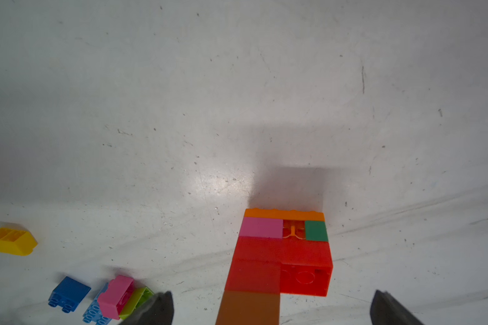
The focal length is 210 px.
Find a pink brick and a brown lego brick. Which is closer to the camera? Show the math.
Pink brick: pixel (258, 227), depth ≈ 15.9 cm
Brown lego brick: pixel (247, 324), depth ≈ 11.0 cm
Depths: 11.0 < 15.9
Answer: brown lego brick
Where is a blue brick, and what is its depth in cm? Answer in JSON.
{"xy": [70, 292], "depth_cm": 25.7}
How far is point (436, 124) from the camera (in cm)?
13.3
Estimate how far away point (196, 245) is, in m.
0.210
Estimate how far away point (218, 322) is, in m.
0.110
